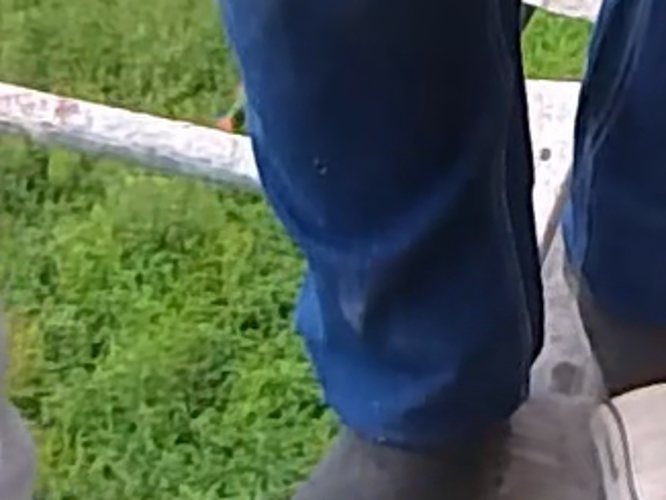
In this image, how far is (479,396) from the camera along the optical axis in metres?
0.679

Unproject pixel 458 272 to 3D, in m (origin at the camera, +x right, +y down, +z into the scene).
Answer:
(0.066, 0.012, 0.655)

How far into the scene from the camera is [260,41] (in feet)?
1.904

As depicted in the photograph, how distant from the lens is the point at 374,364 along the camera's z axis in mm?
650

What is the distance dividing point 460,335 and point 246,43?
19.5cm

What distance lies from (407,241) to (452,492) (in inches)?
5.68

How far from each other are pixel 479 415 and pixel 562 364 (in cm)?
13.8

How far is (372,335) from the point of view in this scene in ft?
2.115

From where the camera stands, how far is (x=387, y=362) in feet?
2.131

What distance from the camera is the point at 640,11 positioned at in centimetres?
65.3

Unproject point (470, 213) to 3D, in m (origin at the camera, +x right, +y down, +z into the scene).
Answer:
(0.072, -0.019, 0.648)

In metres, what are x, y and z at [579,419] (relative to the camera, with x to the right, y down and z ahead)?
(0.151, 0.104, 0.761)

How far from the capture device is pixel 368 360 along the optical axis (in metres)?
0.649

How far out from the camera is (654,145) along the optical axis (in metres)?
0.656

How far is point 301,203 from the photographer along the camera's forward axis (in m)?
0.624
